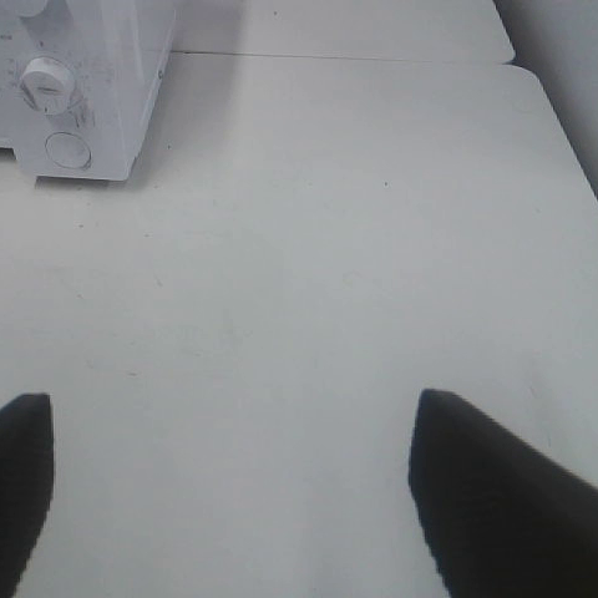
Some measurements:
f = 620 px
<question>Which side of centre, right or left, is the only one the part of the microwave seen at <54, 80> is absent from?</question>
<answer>Right.</answer>
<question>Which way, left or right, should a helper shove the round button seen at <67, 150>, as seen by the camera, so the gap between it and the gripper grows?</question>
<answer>Left.</answer>
